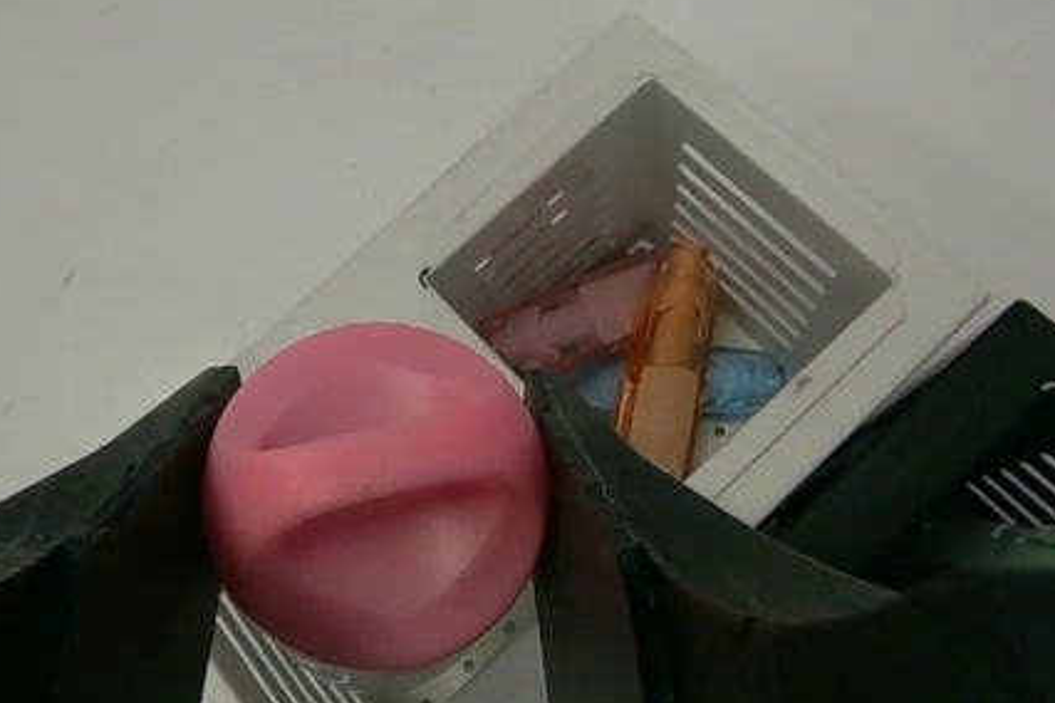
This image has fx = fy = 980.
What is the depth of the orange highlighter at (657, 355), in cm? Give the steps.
True size: about 2.3 cm
Edge pixels: (626, 350), (707, 363)
Size in pixels = sqrt((707 - 626)^2 + (363 - 350)^2) = 82 px
Distance = focal length * true size / size in pixels = 980 * 2.3 / 82 = 27.5 cm
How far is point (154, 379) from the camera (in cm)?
37.5
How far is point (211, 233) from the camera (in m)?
0.39
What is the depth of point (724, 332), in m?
0.30
